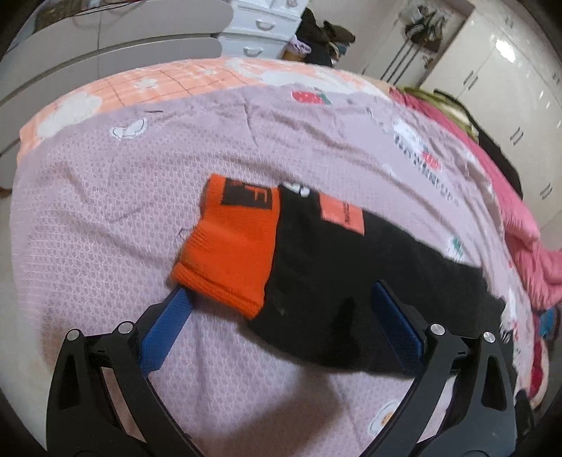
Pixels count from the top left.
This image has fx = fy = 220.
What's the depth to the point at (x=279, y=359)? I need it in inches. Around 4.0 in.
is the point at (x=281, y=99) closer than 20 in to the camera yep
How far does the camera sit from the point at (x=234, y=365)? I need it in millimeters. Estimated at 92 mm.
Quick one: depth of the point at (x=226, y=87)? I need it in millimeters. I'd estimate 233 mm.
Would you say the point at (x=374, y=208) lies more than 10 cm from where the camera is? yep
